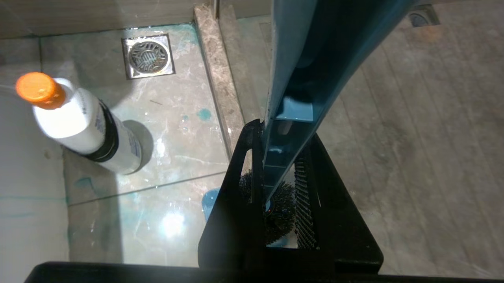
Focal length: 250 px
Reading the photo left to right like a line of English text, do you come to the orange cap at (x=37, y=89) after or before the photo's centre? before
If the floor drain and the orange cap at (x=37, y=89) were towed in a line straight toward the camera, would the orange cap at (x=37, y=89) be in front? yes
